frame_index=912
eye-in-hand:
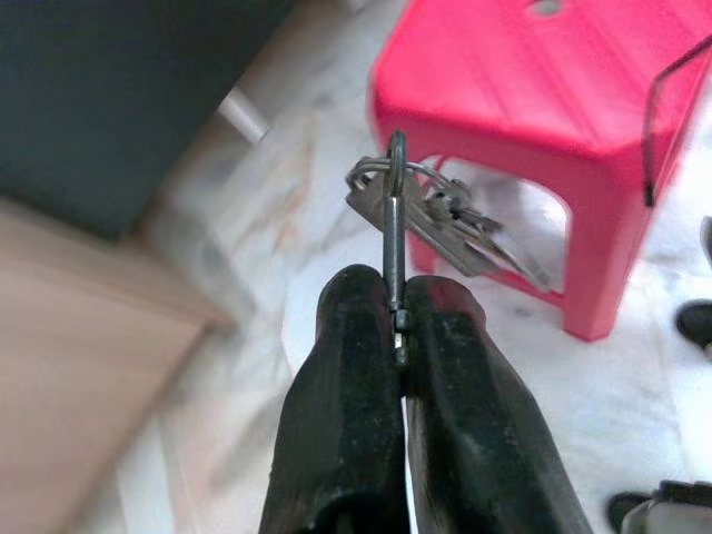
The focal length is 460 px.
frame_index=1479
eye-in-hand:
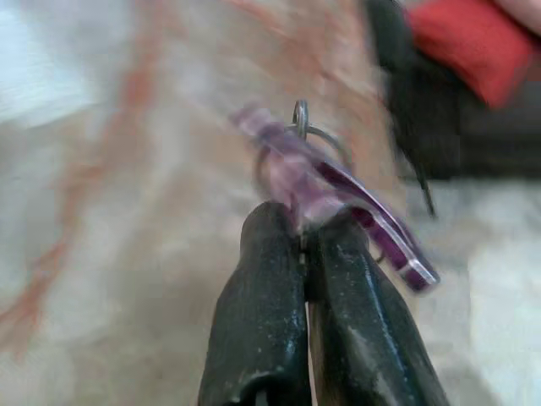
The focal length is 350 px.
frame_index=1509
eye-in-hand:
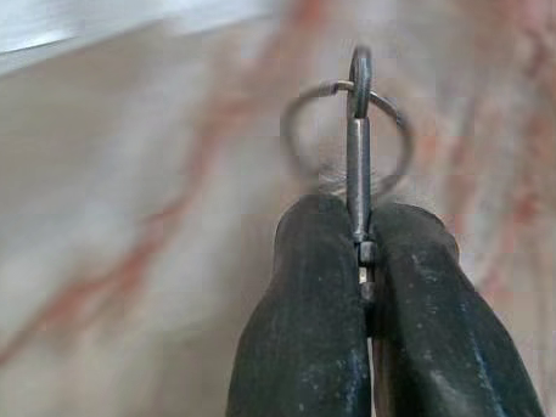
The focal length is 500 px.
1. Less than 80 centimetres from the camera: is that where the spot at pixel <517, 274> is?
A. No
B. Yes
B
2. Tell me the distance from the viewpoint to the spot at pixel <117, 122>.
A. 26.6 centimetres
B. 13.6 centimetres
B
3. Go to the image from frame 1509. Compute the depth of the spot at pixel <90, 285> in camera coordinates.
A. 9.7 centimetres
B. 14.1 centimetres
B
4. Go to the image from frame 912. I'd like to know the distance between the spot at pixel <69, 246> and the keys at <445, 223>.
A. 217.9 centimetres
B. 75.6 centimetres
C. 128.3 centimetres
B
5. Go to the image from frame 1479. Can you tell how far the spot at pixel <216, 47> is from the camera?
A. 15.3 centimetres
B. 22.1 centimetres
B
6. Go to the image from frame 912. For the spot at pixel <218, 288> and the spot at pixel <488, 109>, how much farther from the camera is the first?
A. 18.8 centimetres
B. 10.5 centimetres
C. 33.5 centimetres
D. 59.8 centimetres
D
